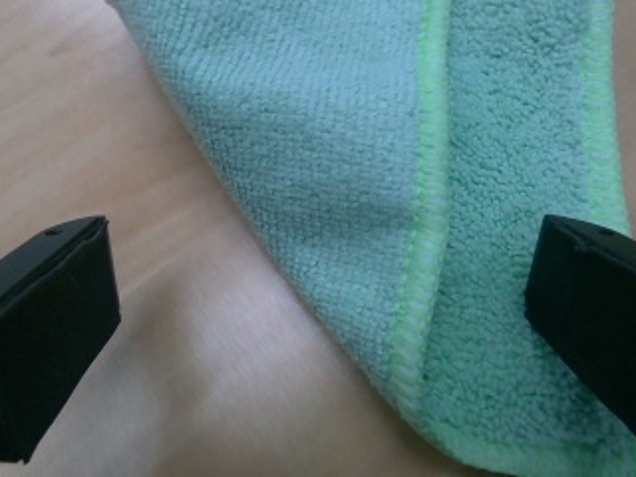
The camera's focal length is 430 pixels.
Q: Compared with the spot at pixel (92, 42), is the spot at pixel (318, 126) farther from the camera? Yes or no?
A: No.
Q: What's the depth to the green cloth located at (428, 199)? Answer in a sentence.
A: The green cloth located at (428, 199) sits 8.9 cm from the camera.
Q: Find the depth of the spot at pixel (537, 386). Answer in a sentence.
A: The z-distance from the camera to the spot at pixel (537, 386) is 8.5 cm.
Q: How far back from the lens is the spot at pixel (159, 320)? Answer in a sentence.
A: The range from the camera to the spot at pixel (159, 320) is 10.3 cm.
Q: Camera-to-spot at pixel (477, 454) range? Answer in a sentence.
A: As far as I can tell, the spot at pixel (477, 454) is 8.0 cm from the camera.
Q: how far away is the spot at pixel (476, 86) from the camera in this shot
Answer in a sentence.
A: The distance between the camera and the spot at pixel (476, 86) comes out to 10.8 cm.
Q: what depth is the spot at pixel (537, 352) at
Answer in a sentence.
A: As far as I can tell, the spot at pixel (537, 352) is 8.7 cm from the camera.
